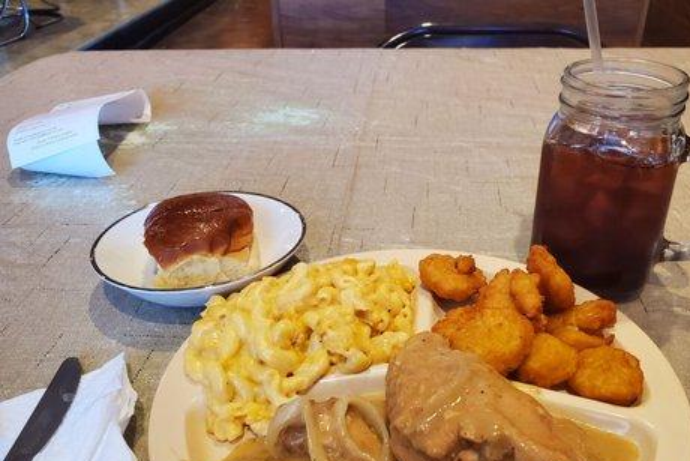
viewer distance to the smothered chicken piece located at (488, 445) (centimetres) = 36
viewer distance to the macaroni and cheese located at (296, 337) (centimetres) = 46
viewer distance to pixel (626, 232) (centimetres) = 49
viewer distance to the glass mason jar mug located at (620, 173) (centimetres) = 47
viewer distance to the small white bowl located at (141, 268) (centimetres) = 54
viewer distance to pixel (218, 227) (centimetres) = 52
